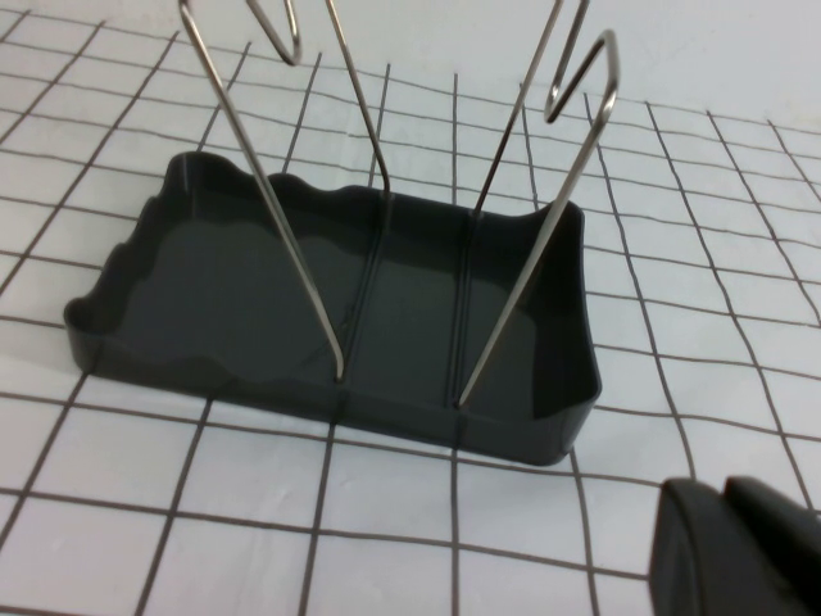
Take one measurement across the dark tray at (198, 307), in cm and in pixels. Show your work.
Physical span ≈ 21.9 cm
Edges: (118, 245), (590, 342)
Span in pixels = √((590 − 118)² + (342 − 245)²) = 482 px
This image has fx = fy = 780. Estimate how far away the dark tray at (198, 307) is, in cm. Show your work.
Distance from the camera = focal length × physical span ÷ span in pixels = 780 × 21.9 ÷ 482 = 35.4 cm
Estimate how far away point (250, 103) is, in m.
0.500
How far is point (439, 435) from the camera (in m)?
0.318
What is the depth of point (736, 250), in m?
0.473
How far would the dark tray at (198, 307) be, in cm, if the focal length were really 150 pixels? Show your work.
Distance from the camera = focal length × physical span ÷ span in pixels = 150 × 21.9 ÷ 482 = 6.8 cm
